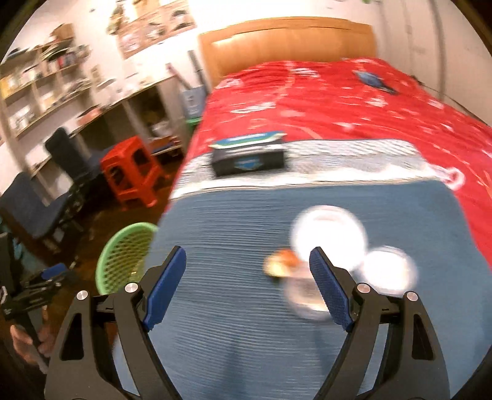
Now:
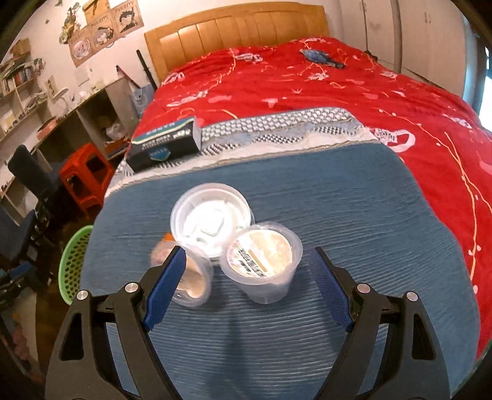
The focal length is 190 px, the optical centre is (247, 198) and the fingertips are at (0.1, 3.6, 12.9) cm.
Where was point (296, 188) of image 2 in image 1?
[384, 217]
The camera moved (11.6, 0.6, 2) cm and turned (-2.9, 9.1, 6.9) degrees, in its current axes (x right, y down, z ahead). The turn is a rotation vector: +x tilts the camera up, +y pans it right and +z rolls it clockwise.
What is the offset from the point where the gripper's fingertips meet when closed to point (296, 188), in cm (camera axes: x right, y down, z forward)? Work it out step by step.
In image 1: (384, 217)
Lens distortion: too large to triangulate
Depth ≈ 25.9 cm
Right of the camera ≈ 6.9 cm
Down from the camera ≈ -1.4 cm
From the fingertips = (right, down, depth) − fingertips = (6.9, -1.4, 25.9) − (0.1, 3.6, 12.9) = (6.8, -5.0, 13.0) cm
Between the fingers? no
